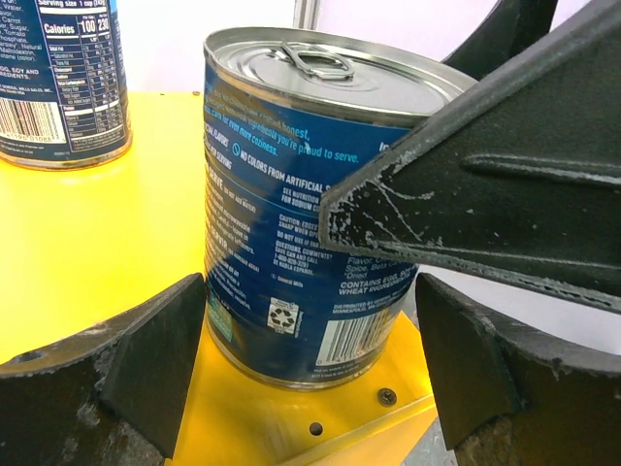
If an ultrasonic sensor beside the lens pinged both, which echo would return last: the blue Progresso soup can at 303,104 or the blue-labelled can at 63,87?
The blue-labelled can
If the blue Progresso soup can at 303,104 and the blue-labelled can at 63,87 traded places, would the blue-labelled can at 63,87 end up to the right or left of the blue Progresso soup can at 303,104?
Right
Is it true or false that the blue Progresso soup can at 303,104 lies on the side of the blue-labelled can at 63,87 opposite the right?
False
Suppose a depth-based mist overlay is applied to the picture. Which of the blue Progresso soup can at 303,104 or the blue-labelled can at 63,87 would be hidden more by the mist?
The blue-labelled can
